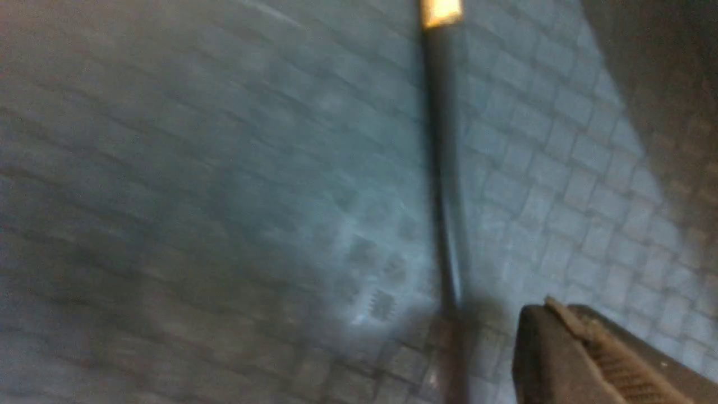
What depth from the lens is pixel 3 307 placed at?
0.11 meters
